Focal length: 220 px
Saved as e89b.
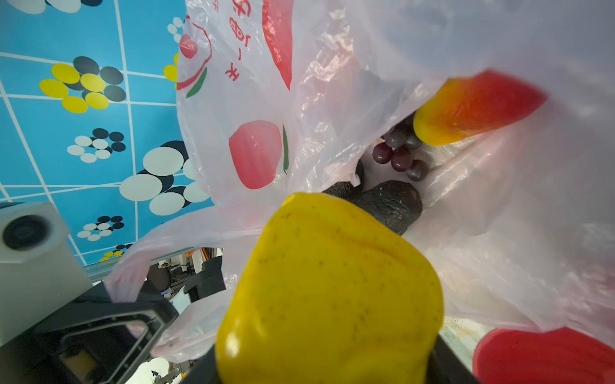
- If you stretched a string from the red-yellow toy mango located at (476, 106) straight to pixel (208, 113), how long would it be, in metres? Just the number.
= 0.217
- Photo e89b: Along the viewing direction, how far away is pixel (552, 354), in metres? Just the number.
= 0.137
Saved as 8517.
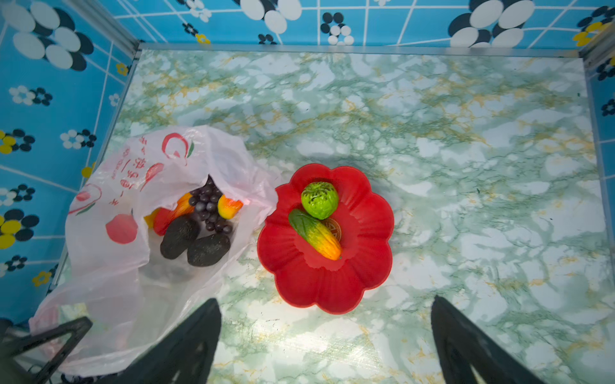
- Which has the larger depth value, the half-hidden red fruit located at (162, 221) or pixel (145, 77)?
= pixel (145, 77)
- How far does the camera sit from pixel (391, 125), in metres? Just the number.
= 0.475
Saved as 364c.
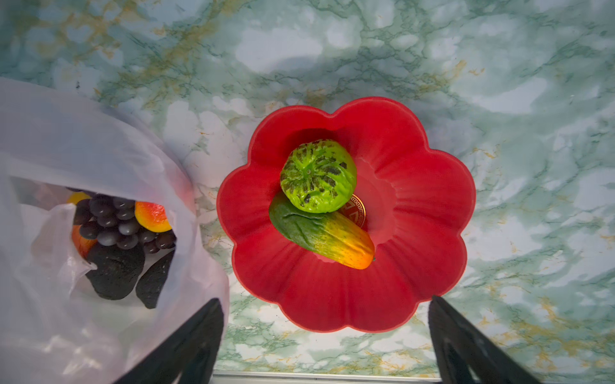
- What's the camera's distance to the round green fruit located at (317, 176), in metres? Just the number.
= 0.179
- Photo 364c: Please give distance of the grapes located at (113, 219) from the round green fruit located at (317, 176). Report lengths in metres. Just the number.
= 0.234
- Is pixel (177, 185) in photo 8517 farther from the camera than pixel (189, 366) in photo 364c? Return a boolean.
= True
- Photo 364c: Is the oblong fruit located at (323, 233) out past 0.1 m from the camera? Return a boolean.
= True
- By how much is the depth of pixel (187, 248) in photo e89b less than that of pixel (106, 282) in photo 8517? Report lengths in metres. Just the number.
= 0.138
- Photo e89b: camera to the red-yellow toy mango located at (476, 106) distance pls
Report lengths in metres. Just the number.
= 0.128
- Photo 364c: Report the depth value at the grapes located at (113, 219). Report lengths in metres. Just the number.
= 0.232
